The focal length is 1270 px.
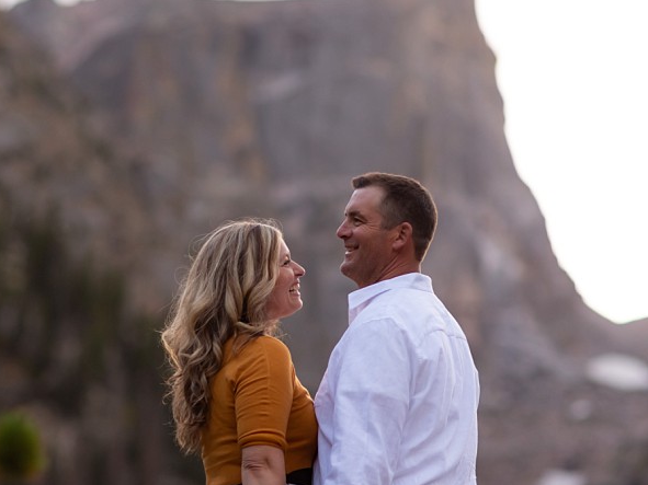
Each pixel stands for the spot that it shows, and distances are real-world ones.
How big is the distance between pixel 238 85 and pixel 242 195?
290 inches

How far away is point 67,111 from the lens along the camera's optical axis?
43097 mm

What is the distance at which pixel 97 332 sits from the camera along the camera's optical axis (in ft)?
105

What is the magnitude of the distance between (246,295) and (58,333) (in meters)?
30.1

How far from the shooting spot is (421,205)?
3.03 meters

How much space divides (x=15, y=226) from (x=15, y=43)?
11048 mm

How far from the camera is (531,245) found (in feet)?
171

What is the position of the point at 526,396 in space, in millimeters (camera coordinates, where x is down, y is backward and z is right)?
(5742, -47120, 7535)

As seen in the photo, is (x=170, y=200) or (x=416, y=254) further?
(x=170, y=200)

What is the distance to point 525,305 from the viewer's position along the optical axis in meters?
50.3

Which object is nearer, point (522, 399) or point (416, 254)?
point (416, 254)

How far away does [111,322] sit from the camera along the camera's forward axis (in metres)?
32.7

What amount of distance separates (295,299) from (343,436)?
40 centimetres

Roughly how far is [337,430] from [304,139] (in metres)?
49.3

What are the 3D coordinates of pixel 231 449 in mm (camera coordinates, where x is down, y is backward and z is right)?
(463, -2847, -206)

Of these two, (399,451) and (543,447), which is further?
(543,447)

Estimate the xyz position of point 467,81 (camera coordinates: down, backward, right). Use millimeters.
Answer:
(-6795, -53542, 6056)

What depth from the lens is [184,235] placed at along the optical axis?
43.0 m

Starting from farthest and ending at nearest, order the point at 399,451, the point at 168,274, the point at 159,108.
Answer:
the point at 159,108, the point at 168,274, the point at 399,451

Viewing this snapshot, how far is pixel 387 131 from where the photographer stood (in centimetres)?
5175

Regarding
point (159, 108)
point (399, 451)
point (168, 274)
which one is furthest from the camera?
point (159, 108)

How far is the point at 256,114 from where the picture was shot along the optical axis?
5247cm

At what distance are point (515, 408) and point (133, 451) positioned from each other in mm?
19721
